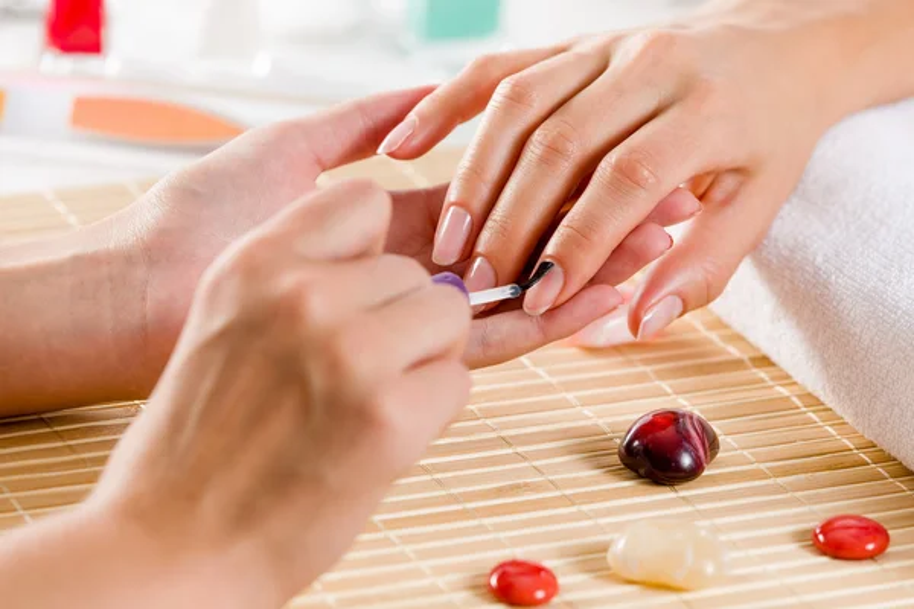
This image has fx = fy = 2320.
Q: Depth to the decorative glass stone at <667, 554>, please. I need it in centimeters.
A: about 65.1 cm
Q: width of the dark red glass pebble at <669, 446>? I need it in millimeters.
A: about 22 mm
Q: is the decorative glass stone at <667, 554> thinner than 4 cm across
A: yes
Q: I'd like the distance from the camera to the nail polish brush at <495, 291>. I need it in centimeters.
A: about 73.0 cm
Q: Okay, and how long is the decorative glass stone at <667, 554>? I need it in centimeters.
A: about 3.3 cm
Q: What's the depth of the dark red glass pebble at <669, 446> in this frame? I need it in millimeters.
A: about 704 mm
